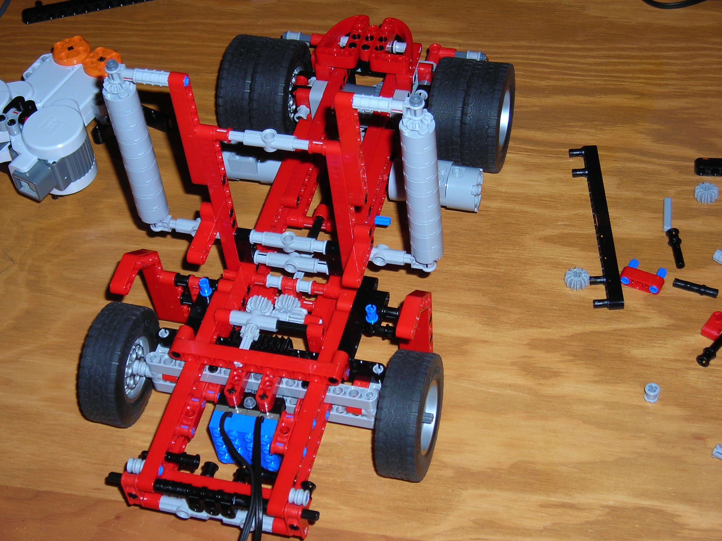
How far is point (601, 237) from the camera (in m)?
0.824
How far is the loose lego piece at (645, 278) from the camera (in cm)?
80.1
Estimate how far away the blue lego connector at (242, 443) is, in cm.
73.1
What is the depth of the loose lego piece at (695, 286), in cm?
79.2
